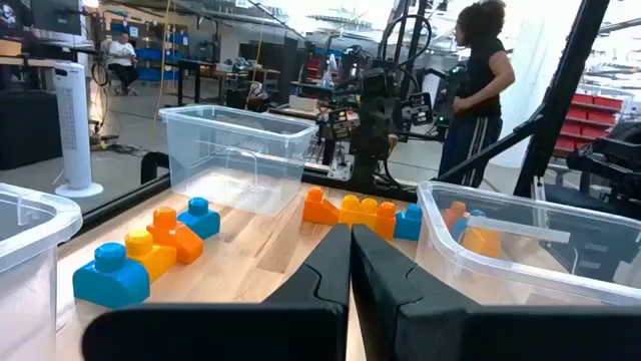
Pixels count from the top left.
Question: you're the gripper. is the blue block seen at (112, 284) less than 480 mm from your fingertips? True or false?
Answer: True

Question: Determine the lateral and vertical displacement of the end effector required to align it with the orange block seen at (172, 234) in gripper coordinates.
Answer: 19.1 cm left, 13.5 cm down

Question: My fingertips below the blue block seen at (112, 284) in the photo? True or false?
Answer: False

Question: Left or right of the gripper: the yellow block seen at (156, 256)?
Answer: Left

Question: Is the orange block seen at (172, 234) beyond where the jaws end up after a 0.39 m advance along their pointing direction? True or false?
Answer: False

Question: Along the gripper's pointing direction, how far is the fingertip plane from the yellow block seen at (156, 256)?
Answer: 21.3 cm

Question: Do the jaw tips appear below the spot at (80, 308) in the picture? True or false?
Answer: False

